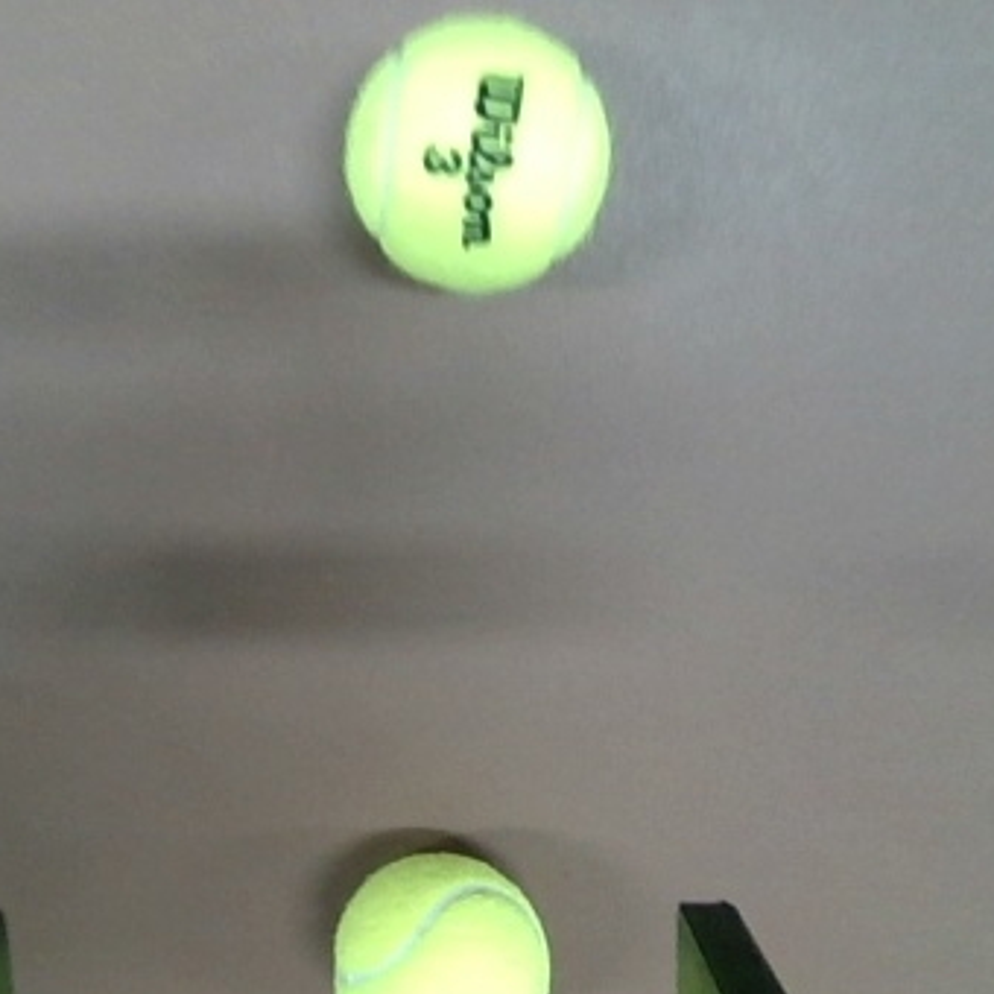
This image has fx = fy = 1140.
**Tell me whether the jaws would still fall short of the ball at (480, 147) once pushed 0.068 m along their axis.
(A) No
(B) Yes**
(B)

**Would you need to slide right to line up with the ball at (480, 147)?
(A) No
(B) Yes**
(B)

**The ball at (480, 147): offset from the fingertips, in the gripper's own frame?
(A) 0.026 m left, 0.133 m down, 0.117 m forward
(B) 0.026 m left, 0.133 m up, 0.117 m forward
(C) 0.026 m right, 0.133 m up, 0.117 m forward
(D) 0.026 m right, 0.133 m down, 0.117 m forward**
(C)

